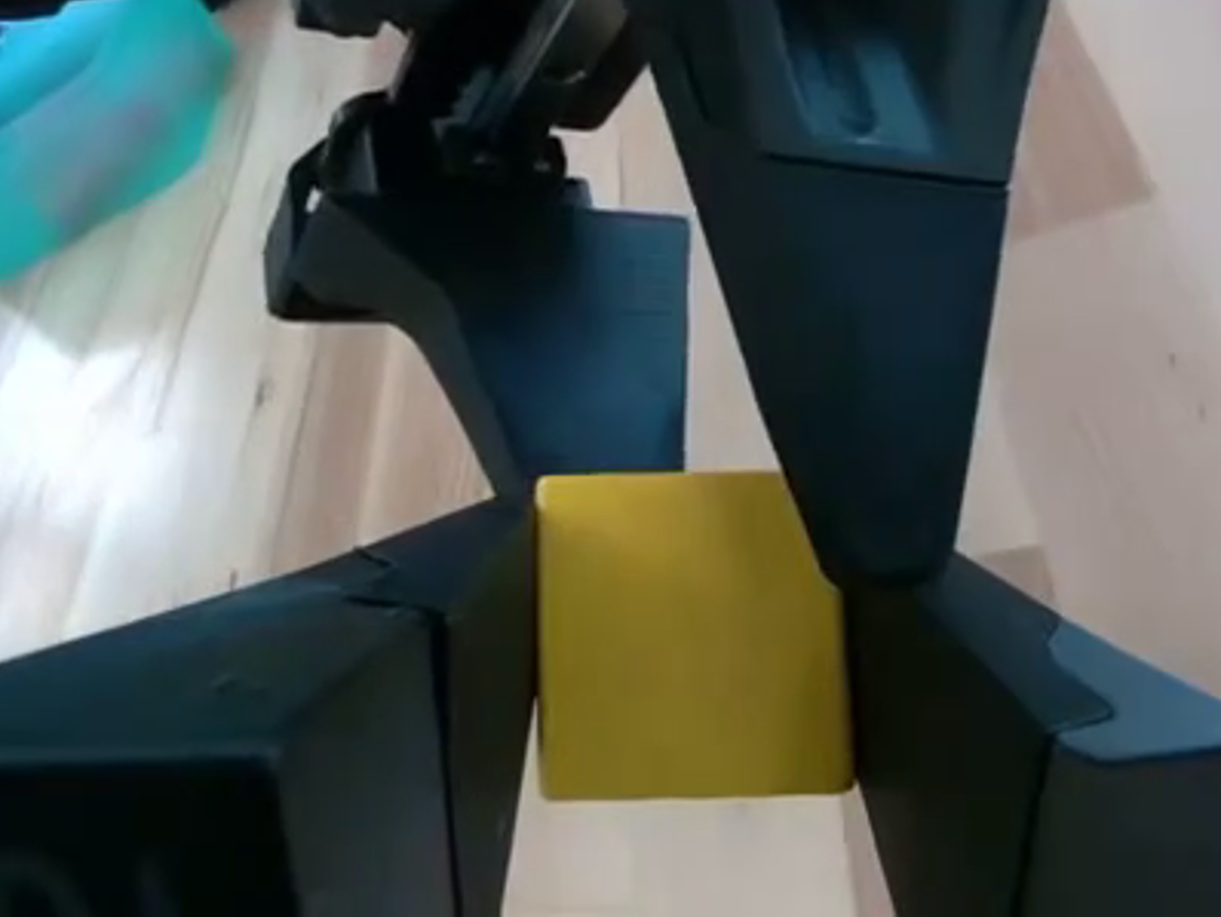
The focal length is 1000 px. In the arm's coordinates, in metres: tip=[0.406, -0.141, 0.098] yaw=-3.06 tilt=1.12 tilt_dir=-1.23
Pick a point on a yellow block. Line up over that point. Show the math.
Yellow block: at (688, 639)
Going straight down, the gripper lands at: (675, 548)
Offset right in the image ≈ 0.003 m
Offset up in the image ≈ -0.014 m
Image right, in the arm's axes = (cos(yaw), sin(yaw)) = (cos(-3.06), sin(-3.06)) = (-0.997, -0.082)
Image up, in the arm's axes = (-sin(yaw), cos(yaw)) = (0.082, -0.997)
Move = offset right * image right + offset up * image up = 0.003 * (-0.997, -0.082) + (-0.014) * (0.082, -0.997) = (-0.004, 0.014) m
Target = tip + move = (0.406, -0.141) + (-0.004, 0.014) = (0.402, -0.127) m
Distance to move = sqrt((-0.004)^2 + 0.014^2) = 0.015 m
Lined up before the move (within 0.02 m)? 0.015 < 0.02, so yes
